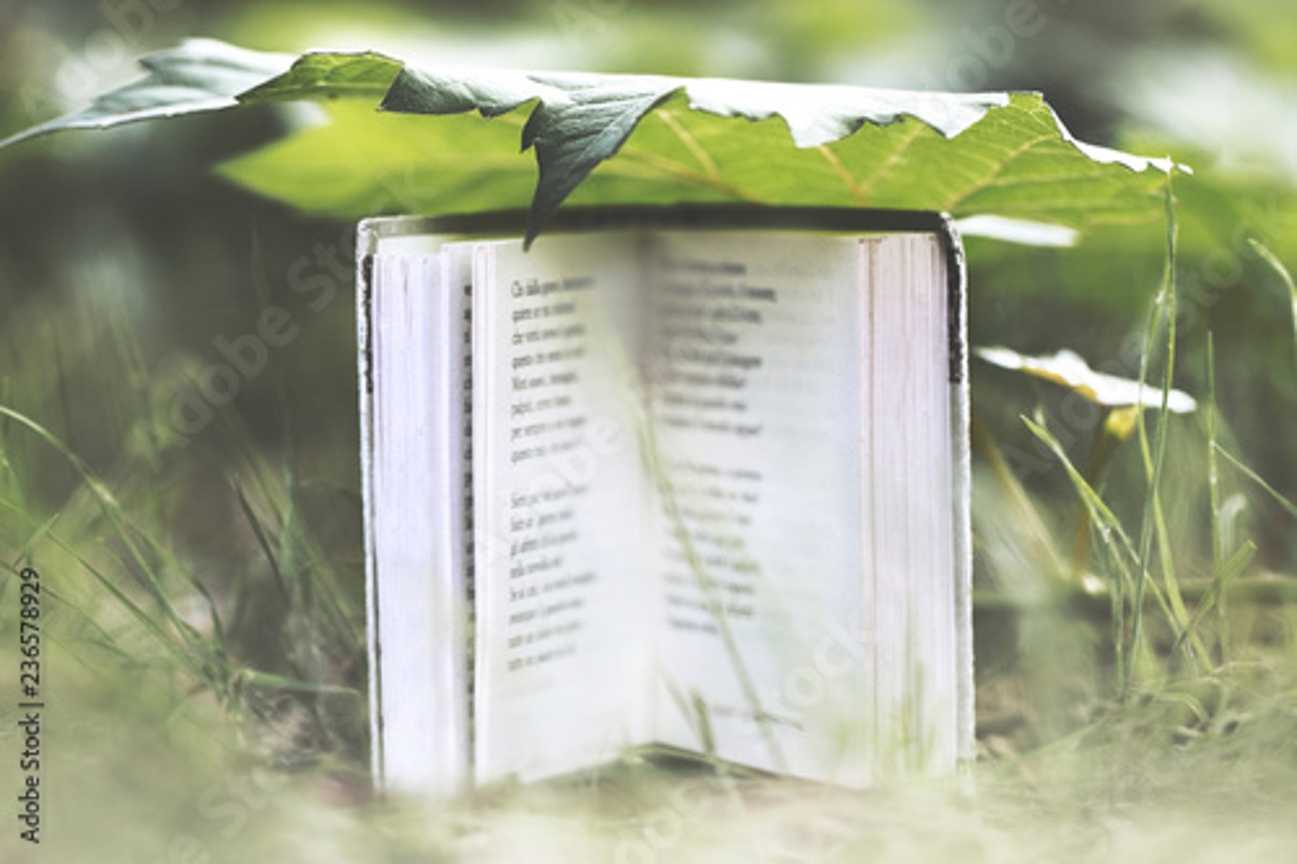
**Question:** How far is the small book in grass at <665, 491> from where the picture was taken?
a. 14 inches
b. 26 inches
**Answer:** b

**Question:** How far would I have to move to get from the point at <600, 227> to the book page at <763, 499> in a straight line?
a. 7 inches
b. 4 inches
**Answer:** b

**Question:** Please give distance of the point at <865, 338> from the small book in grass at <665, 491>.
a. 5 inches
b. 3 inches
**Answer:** b

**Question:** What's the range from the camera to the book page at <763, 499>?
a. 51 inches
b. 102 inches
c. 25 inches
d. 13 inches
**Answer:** c

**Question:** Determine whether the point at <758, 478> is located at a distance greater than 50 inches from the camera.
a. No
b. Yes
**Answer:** a

